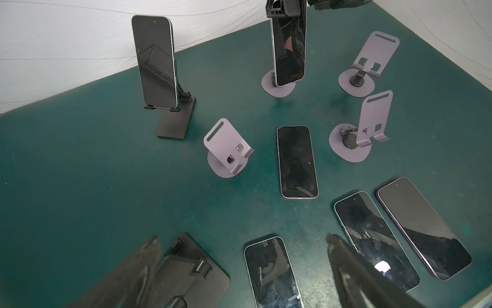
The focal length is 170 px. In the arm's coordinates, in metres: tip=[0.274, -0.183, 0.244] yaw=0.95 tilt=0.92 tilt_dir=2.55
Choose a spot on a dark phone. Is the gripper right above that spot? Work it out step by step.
Dark phone: at (152, 28)
Where the gripper would land: (247, 240)
Error right in the picture ~ -0.153 m
Error up in the picture ~ 0.309 m
Picture right, in the arm's axes = (cos(yaw), sin(yaw)) = (cos(0.95), sin(0.95)) = (0.582, 0.813)
Picture up, in the arm's axes = (-sin(yaw), cos(yaw)) = (-0.813, 0.582)
Move = error right * picture right + error up * picture up = -0.153 * (0.582, 0.813) + 0.309 * (-0.813, 0.582) = (-0.340, 0.055) m
Goal = tip + move = (0.274, -0.183) + (-0.340, 0.055) = (-0.066, -0.128) m
Distance to move = sqrt((-0.340)**2 + 0.055**2) = 0.344 m
Lined up (within 0.02 m)? 0.344 >= 0.02, so no
